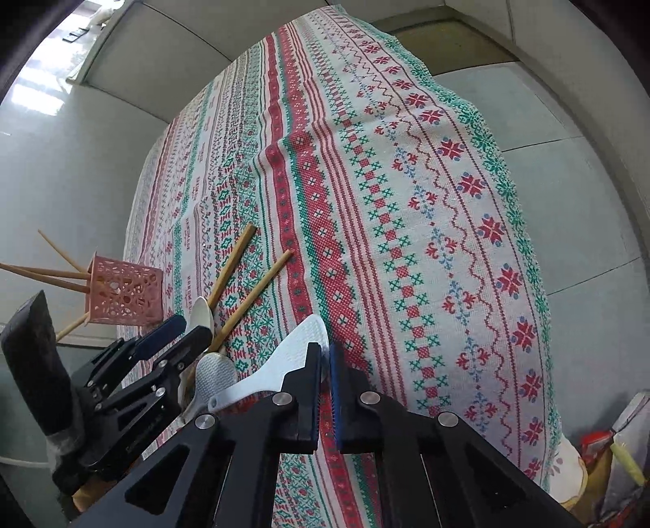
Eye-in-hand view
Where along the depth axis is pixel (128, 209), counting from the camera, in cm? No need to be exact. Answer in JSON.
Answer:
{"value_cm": 60}
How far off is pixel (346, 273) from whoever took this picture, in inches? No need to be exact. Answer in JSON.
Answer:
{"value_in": 6}
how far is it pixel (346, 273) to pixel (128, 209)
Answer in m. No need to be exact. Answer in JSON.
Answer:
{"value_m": 0.83}
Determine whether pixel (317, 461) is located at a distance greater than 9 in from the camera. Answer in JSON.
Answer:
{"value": false}
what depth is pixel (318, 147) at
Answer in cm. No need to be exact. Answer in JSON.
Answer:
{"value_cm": 17}
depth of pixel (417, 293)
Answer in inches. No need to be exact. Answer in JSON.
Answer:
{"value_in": 5}
